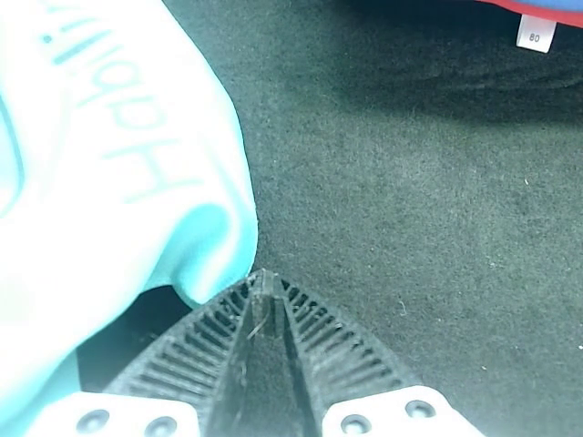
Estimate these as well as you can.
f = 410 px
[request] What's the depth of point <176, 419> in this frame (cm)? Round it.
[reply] That's 7 centimetres.
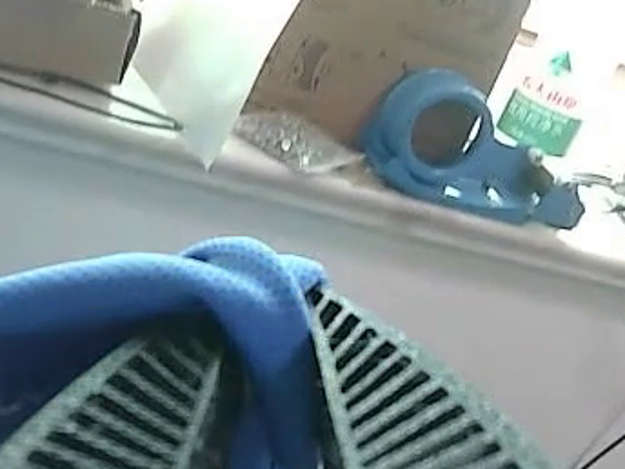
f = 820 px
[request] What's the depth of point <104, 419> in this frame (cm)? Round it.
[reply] That's 10 centimetres.
